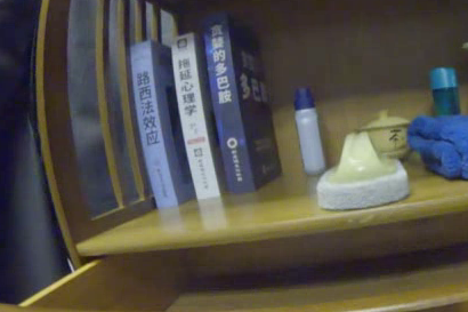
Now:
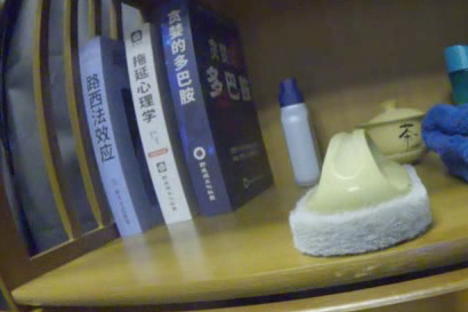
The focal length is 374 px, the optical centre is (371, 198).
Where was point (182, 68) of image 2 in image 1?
[221, 73]
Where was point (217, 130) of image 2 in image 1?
[246, 126]
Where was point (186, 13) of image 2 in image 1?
[226, 28]
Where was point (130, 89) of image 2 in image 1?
[175, 87]
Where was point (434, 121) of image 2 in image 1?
[416, 128]
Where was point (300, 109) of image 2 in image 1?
[311, 112]
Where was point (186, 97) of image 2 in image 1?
[224, 98]
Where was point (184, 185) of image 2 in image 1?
[216, 168]
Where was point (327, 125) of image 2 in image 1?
[330, 126]
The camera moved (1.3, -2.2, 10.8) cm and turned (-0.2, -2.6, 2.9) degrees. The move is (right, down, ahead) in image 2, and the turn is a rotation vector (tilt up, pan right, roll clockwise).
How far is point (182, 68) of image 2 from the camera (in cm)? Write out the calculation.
Same point in image 1: (221, 73)
Lens distortion: too large to triangulate
Depth by eye ≈ 32.2 cm
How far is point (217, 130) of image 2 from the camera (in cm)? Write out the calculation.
Same point in image 1: (246, 126)
Lens distortion: too large to triangulate
Depth by eye ≈ 35.3 cm
